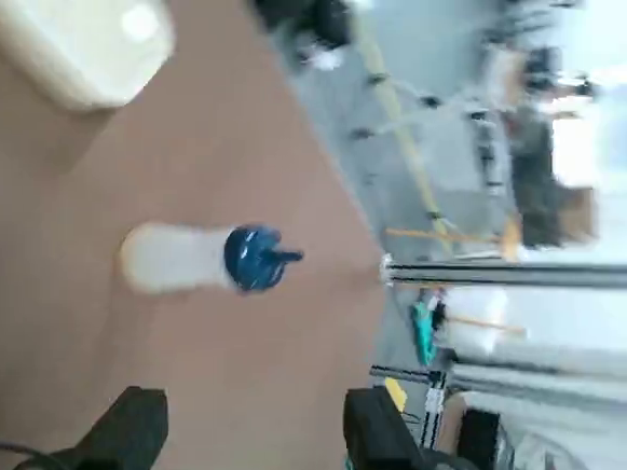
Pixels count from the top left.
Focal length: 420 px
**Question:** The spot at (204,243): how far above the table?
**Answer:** around 0.110 metres

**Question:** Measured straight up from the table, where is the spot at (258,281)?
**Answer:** around 0.160 metres

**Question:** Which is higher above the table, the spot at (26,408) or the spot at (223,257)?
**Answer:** the spot at (223,257)

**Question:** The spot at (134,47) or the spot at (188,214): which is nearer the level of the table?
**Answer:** the spot at (188,214)

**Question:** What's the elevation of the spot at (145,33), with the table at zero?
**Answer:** around 0.064 metres

